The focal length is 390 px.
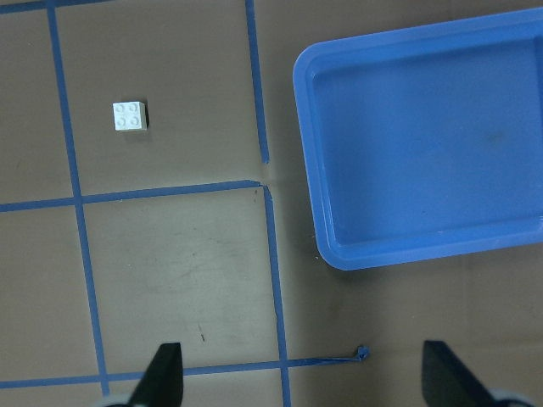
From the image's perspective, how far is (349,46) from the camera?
0.44m

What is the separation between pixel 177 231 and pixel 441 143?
346 millimetres

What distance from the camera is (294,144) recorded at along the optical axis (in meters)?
0.48

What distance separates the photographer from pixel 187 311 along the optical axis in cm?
51.2

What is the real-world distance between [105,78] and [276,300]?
35.1cm

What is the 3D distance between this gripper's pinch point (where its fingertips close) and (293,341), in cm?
37.4

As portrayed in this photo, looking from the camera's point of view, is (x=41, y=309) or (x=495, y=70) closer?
(x=495, y=70)

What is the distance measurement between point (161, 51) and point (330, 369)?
1.501 ft

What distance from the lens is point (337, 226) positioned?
493 mm

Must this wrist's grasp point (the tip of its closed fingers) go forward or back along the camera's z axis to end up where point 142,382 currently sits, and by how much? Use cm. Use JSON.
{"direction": "back", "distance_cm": 4.4}

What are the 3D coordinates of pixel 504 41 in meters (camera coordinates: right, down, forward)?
(0.271, -0.192, 0.462)

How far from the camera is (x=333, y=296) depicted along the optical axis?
1.659 ft

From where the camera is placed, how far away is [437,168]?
0.48 m

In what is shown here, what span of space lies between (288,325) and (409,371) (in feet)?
0.56

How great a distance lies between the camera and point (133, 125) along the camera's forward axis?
0.48 metres

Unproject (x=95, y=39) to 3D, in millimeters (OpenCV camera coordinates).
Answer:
(-219, -200, 477)

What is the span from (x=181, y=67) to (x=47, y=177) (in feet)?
0.73

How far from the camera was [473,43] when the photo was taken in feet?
1.51

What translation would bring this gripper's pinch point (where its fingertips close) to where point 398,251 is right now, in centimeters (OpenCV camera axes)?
(13.5, 0.0, 30.7)

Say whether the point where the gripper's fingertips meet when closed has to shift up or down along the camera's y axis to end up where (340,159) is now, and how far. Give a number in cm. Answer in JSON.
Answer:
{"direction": "up", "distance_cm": 11.2}

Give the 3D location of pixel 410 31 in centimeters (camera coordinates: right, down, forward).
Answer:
(14.9, -18.9, 43.4)

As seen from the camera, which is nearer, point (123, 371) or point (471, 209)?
point (471, 209)

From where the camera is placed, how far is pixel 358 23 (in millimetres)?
467

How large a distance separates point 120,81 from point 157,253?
0.22 m

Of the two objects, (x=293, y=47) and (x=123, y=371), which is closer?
(x=293, y=47)
